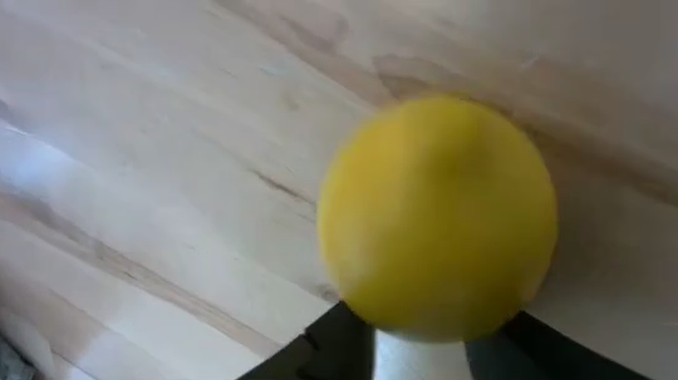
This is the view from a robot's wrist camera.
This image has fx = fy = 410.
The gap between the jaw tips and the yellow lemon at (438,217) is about 4cm.
